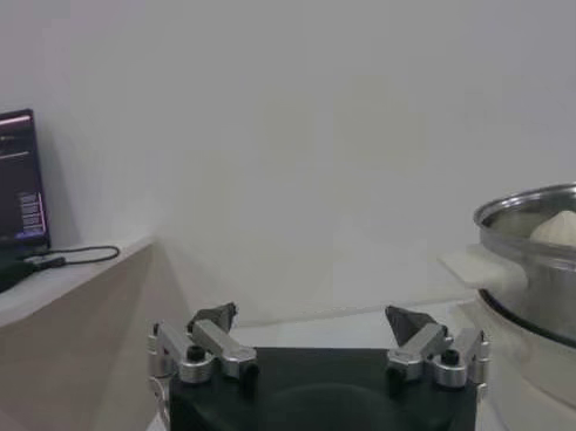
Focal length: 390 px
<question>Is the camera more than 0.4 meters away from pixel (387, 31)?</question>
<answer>Yep.</answer>
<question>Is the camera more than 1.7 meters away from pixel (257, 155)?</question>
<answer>Nope.</answer>
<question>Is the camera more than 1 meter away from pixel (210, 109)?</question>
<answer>Nope.</answer>
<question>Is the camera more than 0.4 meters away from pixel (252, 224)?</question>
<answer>Yep.</answer>
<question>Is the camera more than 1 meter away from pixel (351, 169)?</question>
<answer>Nope.</answer>
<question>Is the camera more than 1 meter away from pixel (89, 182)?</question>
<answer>Nope.</answer>
